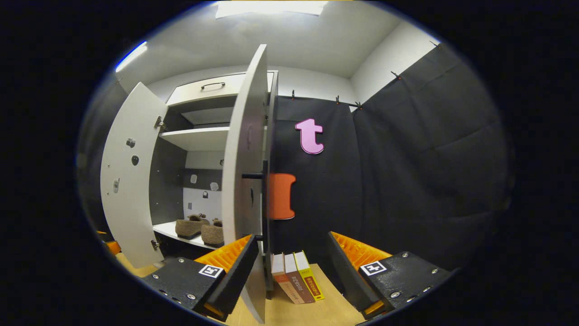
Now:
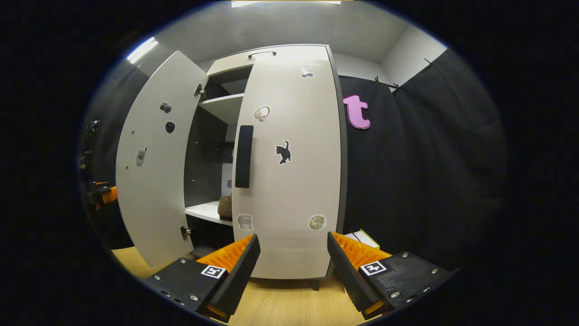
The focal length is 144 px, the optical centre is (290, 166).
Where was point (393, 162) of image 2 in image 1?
[345, 185]
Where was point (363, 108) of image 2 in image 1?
[317, 132]
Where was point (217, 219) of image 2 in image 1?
[176, 237]
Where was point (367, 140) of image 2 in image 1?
[318, 165]
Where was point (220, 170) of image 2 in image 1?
[181, 193]
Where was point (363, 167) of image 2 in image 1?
[312, 191]
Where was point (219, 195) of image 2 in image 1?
[182, 215]
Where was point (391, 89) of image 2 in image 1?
[352, 109]
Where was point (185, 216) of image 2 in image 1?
[153, 232]
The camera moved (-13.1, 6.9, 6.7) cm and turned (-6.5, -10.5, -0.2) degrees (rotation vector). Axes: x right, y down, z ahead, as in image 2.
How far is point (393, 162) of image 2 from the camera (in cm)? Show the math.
Match in image 1: (345, 185)
Lens distortion: too large to triangulate
Depth by eye: about 70.7 cm
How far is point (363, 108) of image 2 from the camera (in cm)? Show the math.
Match in image 1: (317, 132)
Lens distortion: too large to triangulate
Depth by eye: about 79.9 cm
